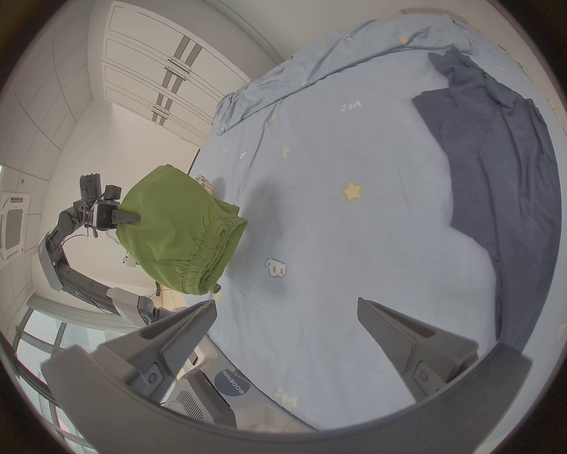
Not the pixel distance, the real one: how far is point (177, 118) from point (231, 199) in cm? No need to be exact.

193

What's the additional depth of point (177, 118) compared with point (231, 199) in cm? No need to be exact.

93

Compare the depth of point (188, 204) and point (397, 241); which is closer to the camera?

point (397, 241)

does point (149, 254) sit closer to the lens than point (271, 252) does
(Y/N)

Y

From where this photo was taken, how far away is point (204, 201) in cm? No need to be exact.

27

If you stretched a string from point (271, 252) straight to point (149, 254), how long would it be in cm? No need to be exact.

23

